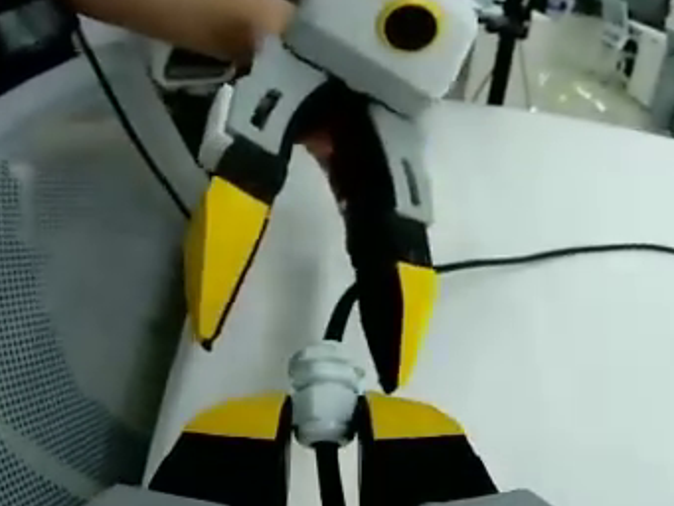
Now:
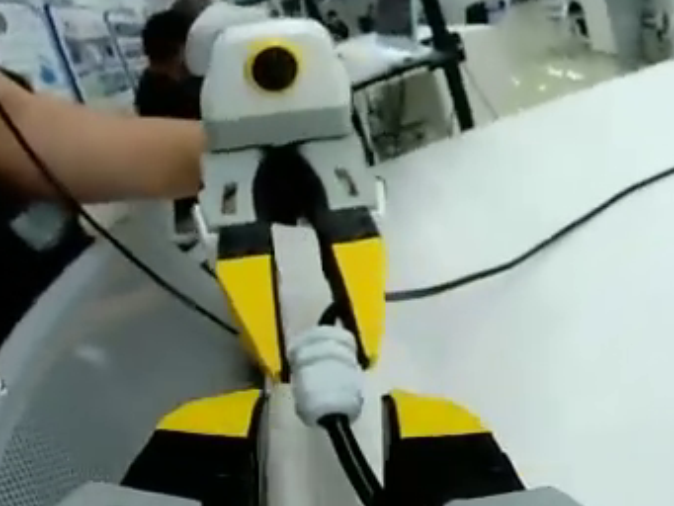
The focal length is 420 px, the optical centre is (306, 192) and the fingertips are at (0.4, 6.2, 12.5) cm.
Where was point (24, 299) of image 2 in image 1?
out of view
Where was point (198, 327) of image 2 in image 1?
[144, 181]
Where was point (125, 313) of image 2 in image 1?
[74, 142]
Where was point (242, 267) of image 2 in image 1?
[239, 201]
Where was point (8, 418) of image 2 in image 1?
out of view
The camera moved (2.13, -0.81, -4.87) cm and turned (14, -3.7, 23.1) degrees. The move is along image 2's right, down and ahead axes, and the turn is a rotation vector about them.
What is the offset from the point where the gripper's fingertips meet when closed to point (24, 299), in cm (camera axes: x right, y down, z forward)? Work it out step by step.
In image 1: out of view, so can't triangulate
Depth ≈ 24.7 cm
Right of the camera ≈ -20.5 cm
Down from the camera ≈ 7.8 cm
Offset = (right, down, depth) - fingertips = (-20.5, 7.8, 24.7) - (0.4, 6.2, 12.5) = (-20.9, 1.6, 12.2) cm
Between the fingers? no
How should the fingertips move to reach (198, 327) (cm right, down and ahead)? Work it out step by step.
In image 1: (144, 181)
Lens distortion: too large to triangulate
Depth ≈ 34.3 cm
Right of the camera ≈ -9.4 cm
Down from the camera ≈ 11.7 cm
Offset = (right, down, depth) - fingertips = (-9.4, 11.7, 34.3) - (0.4, 6.2, 12.5) = (-9.8, 5.5, 21.8) cm
Between the fingers? no
